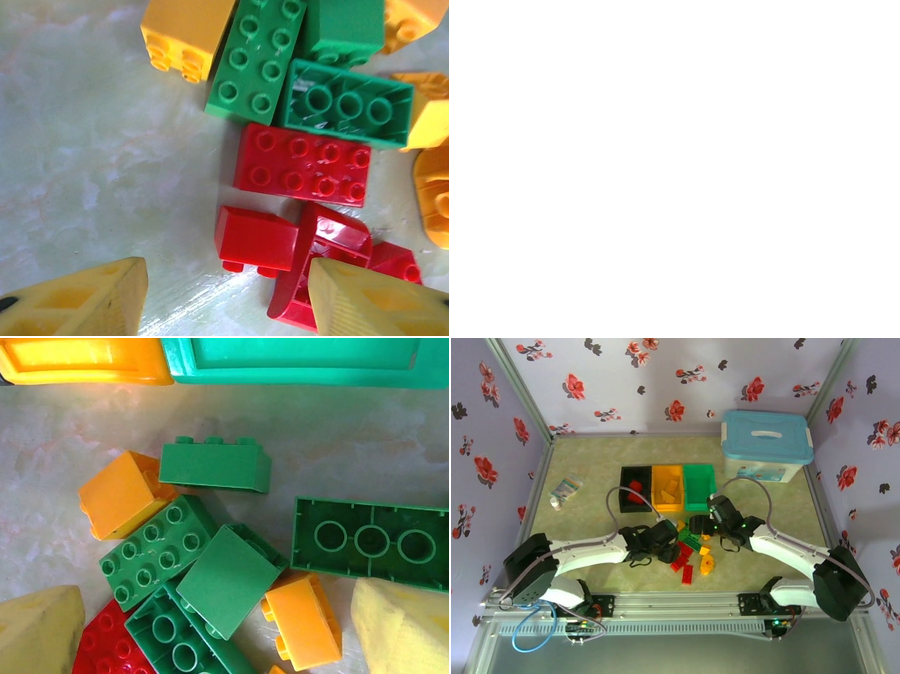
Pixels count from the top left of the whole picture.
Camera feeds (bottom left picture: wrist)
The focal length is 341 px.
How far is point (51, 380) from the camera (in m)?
0.203
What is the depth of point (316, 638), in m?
0.130
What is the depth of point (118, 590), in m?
0.176
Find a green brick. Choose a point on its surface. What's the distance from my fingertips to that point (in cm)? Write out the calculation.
Where the fingertips would meet: pixel (217, 598), depth ~ 9.3 cm
Green brick: pixel (227, 581), depth ~ 14.6 cm
Ahead = object depth - fingertip depth = 14.6 - 9.3 = 5.3 cm
Right of the fingertips ~ 0.5 cm
Down from the fingertips ~ 1.3 cm
Distance = sqrt(ahead**2 + right**2 + down**2) = sqrt(5.3**2 + 0.5**2 + 1.3**2) = 5.5 cm
